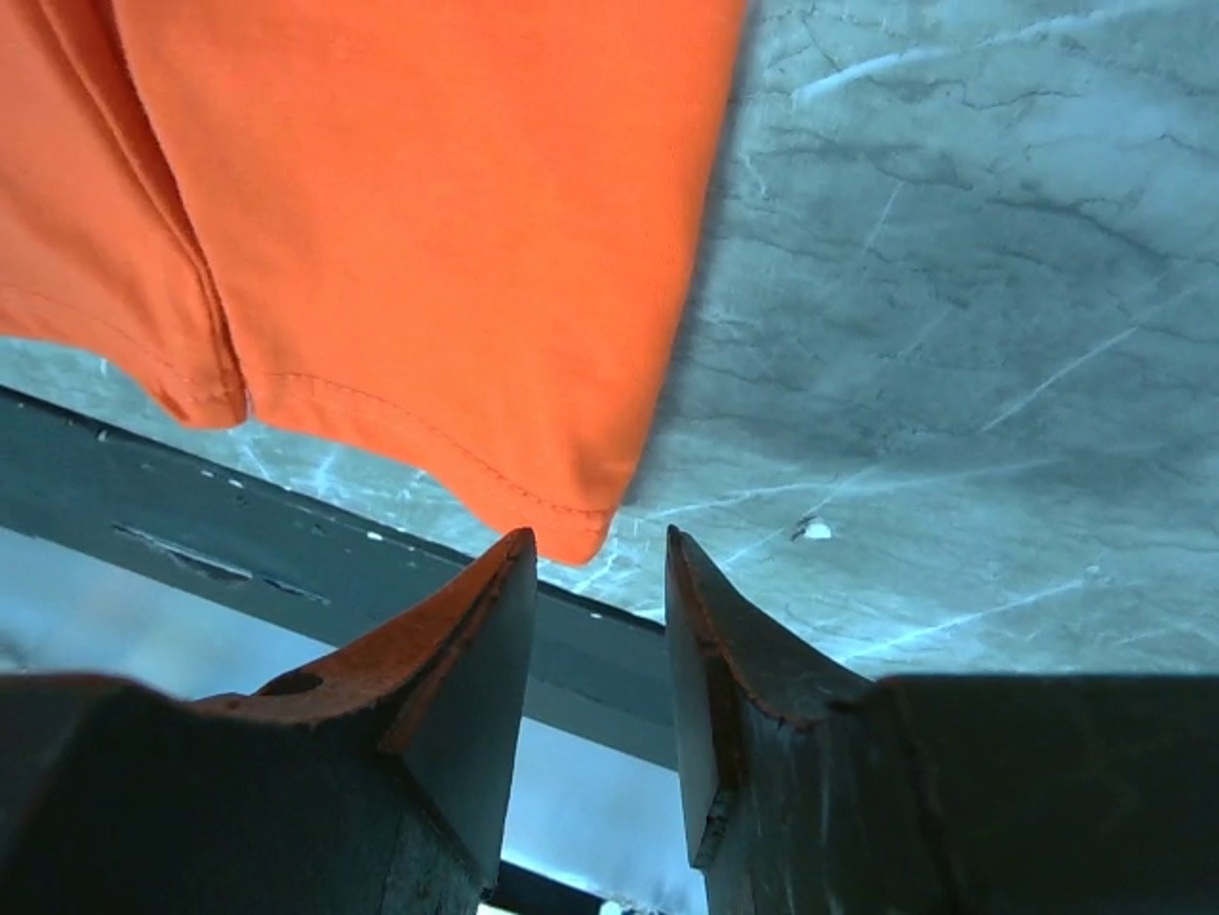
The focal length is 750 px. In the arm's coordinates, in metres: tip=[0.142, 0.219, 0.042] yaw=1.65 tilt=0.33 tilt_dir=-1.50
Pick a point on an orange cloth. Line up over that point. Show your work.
Orange cloth: pixel (404, 223)
Going straight down, the gripper lands at: (636, 459)
Gap right in the picture ≈ -0.044 m
Gap up in the picture ≈ 0.050 m
Picture right, in the arm's axes = (cos(yaw), sin(yaw)) = (cos(1.65), sin(1.65)) = (-0.079, 0.997)
Picture up, in the arm's axes = (-sin(yaw), cos(yaw)) = (-0.997, -0.079)
Move = gap right × picture right + gap up × picture up = -0.044 × (-0.079, 0.997) + 0.050 × (-0.997, -0.079) = (-0.046, -0.048) m
New position = tip + move = (0.142, 0.219) + (-0.046, -0.048) = (0.096, 0.171) m
Length of the move = √((-0.046)² + (-0.048)²) = 0.066 m
Lined up to begin with (within 0.02 m)? 0.066 ≥ 0.02, so no
